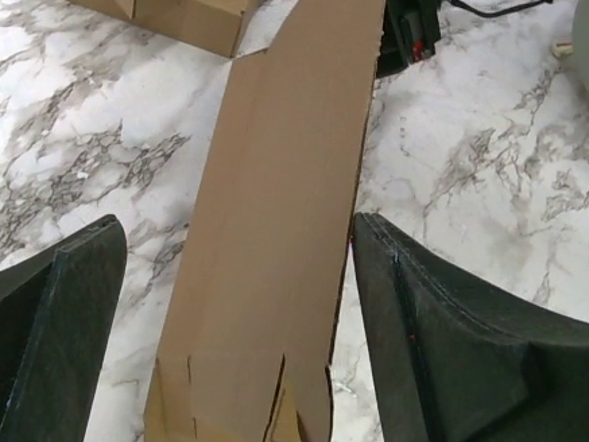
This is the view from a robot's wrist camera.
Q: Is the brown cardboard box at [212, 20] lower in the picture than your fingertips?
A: No.
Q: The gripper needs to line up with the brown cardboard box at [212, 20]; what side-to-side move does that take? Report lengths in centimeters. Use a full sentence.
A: To be in line with the brown cardboard box at [212, 20], the fingertips should slide 3.4 centimeters left.
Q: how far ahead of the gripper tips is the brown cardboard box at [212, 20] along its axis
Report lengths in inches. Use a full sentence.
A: The brown cardboard box at [212, 20] lies ahead of the gripper tips, along the gripper axis, by 11.8 inches.
